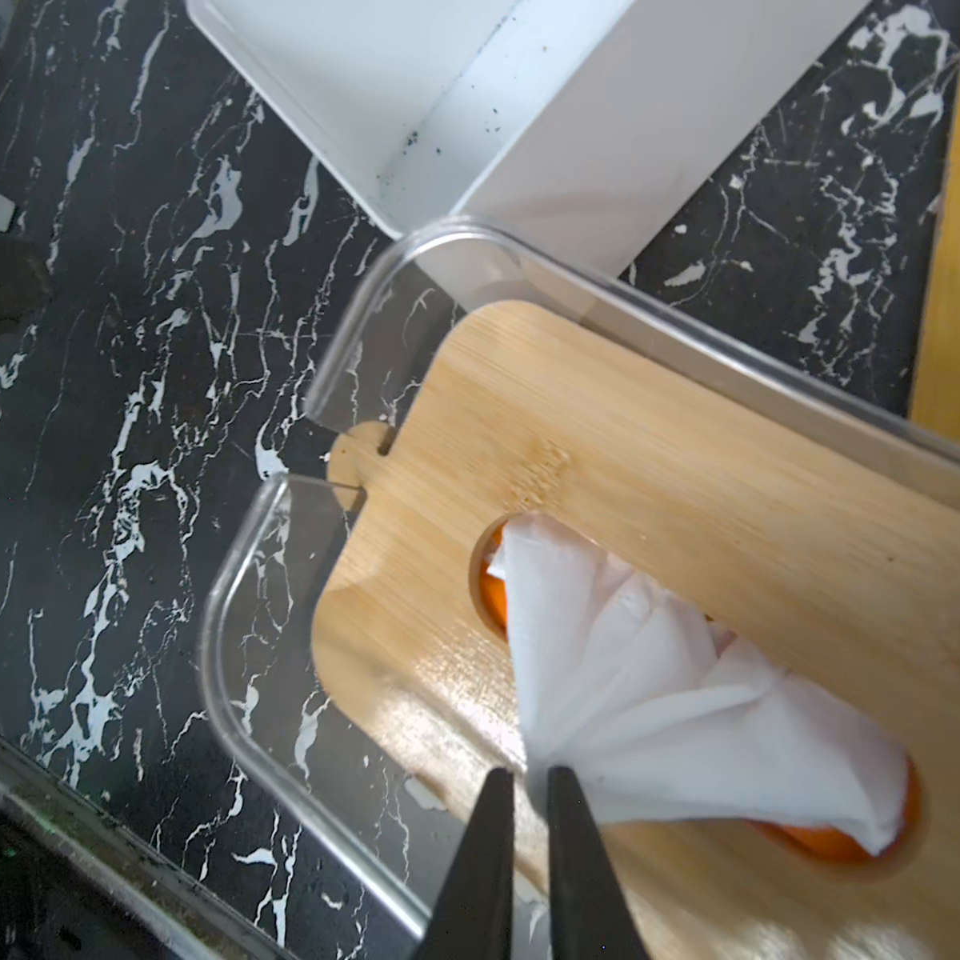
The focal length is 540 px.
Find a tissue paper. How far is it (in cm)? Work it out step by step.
Pixel: (690, 731)
Endpoints: (613, 822), (730, 633)
Apparent size = √((730 - 613)² + (822 - 633)²) = 222 px
Physical size ≈ 4.4 cm
Depth = focal length × physical size / apparent size = 540 × 4.4 / 222 = 10.7 cm
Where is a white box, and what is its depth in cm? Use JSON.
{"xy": [557, 118], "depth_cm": 12.7}
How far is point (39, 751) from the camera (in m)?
0.280
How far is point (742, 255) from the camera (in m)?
0.198
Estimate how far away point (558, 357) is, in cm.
12.9
